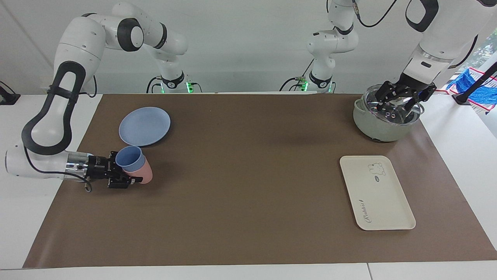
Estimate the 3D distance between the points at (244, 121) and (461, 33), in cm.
80.6
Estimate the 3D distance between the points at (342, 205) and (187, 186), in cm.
60.2
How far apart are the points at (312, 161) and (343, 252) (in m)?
0.362
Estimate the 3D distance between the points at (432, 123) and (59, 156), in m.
1.530
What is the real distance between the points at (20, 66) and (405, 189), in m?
2.538
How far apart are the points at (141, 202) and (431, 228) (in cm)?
107.4
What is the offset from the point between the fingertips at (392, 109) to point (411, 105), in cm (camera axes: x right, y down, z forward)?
4.4, -0.6, -2.4
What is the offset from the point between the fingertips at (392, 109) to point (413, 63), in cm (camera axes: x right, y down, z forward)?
-6.0, -8.5, -18.1
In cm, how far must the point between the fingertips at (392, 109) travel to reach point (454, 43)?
25.6
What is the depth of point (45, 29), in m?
1.538
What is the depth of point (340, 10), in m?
0.996
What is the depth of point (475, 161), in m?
1.046
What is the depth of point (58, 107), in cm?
61.9
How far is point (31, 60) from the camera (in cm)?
170.7
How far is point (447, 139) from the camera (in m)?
1.110
